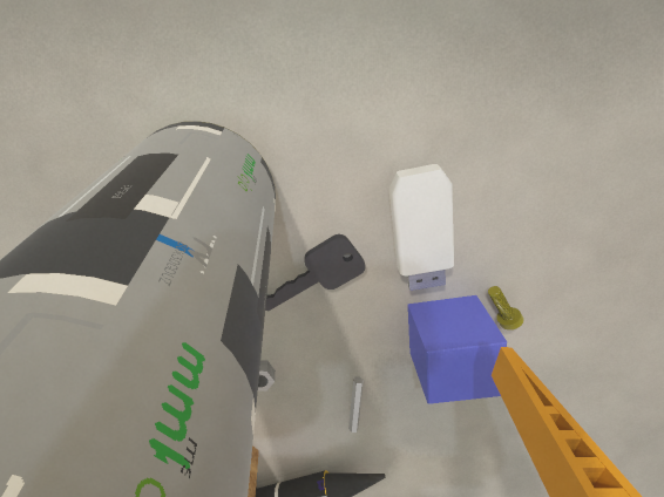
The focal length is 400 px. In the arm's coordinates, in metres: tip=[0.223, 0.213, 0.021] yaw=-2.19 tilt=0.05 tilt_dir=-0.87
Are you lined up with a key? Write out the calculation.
Key: pixel (323, 270)
Where the gripper would land: (325, 284)
Gap right in the picture ≈ -0.001 m
Gap up in the picture ≈ 0.007 m
Picture right, in the arm's axes = (cos(yaw), sin(yaw)) = (cos(-2.19), sin(-2.19)) = (-0.580, -0.814)
Picture up, in the arm's axes = (-sin(yaw), cos(yaw)) = (0.814, -0.580)
Move = gap right × picture right + gap up × picture up = -0.001 × (-0.580, -0.814) + 0.007 × (0.814, -0.580) = (0.006, -0.003) m
New position = tip + move = (0.223, 0.213) + (0.006, -0.003) = (0.229, 0.210) m
Length of the move = √(0.006² + (-0.003)²) = 0.007 m
Lined up (within 0.02 m)? 0.007 < 0.02, so yes
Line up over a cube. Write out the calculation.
Cube: pixel (454, 348)
Where the gripper would land: (325, 284)
Gap right in the picture ≈ 0.045 m
Gap up in the picture ≈ -0.012 m
Picture right, in the arm's axes = (cos(yaw), sin(yaw)) = (cos(-2.19), sin(-2.19)) = (-0.580, -0.814)
Picture up, in the arm's axes = (-sin(yaw), cos(yaw)) = (0.814, -0.580)
Move = gap right × picture right + gap up × picture up = 0.045 × (-0.580, -0.814) + (-0.012) × (0.814, -0.580) = (-0.036, -0.030) m
New position = tip + move = (0.223, 0.213) + (-0.036, -0.030) = (0.187, 0.183) m
Length of the move = √((-0.036)² + (-0.030)²) = 0.047 m
Lined up to begin with (within 0.02 m)? 0.047 ≥ 0.02, so no
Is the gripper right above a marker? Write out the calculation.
Marker: pixel (311, 492)
Where the gripper would land: (325, 284)
Gap right in the picture ≈ -0.006 m
Gap up in the picture ≈ -0.128 m
Picture right, in the arm's axes = (cos(yaw), sin(yaw)) = (cos(-2.19), sin(-2.19)) = (-0.580, -0.814)
Picture up, in the arm's axes = (-sin(yaw), cos(yaw)) = (0.814, -0.580)
Move = gap right × picture right + gap up × picture up = -0.006 × (-0.580, -0.814) + (-0.128) × (0.814, -0.580) = (-0.101, 0.079) m
New position = tip + move = (0.223, 0.213) + (-0.101, 0.079) = (0.122, 0.292) m
Length of the move = √((-0.101)² + 0.079²) = 0.128 m
Lined up (within 0.02 m)? 0.128 ≥ 0.02, so no
